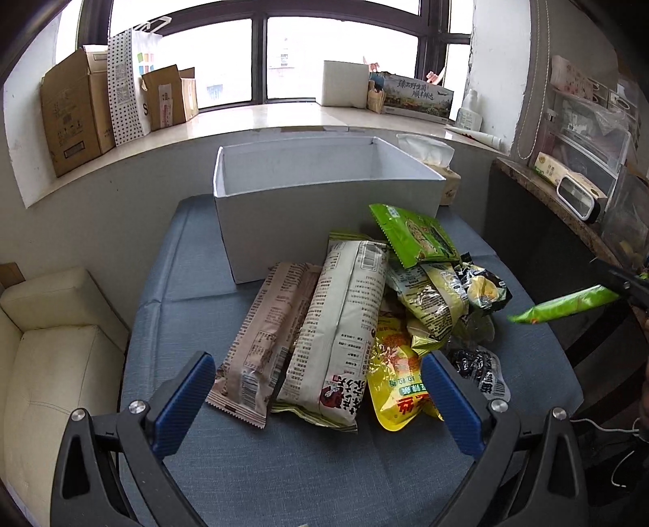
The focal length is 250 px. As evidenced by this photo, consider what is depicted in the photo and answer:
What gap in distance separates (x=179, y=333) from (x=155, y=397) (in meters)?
0.200

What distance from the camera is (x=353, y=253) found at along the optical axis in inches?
9.07

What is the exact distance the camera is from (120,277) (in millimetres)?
552

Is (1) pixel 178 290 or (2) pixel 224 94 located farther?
(2) pixel 224 94

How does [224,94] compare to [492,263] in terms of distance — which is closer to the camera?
[492,263]

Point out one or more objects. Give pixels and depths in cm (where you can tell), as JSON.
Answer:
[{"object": "cream sofa", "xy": [53, 357]}, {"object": "white packet", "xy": [341, 333], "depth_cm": 19.5}, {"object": "brown packet", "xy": [264, 337], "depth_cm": 21.1}, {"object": "empty white box", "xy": [325, 191], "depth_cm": 24.6}]

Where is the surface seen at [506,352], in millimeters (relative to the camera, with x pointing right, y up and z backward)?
(233, -89, -238)

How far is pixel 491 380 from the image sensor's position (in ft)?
0.644

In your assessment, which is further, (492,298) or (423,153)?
(423,153)

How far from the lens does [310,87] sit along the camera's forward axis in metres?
0.799

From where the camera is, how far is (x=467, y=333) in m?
0.231

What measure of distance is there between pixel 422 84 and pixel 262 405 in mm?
979

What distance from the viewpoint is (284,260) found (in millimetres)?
295

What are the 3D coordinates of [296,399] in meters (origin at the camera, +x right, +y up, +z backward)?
(-0.018, -0.094, -0.181)

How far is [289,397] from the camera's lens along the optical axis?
0.183 m

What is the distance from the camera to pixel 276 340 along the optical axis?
21.4 cm

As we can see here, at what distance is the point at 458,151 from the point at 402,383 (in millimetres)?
615

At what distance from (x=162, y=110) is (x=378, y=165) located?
683mm
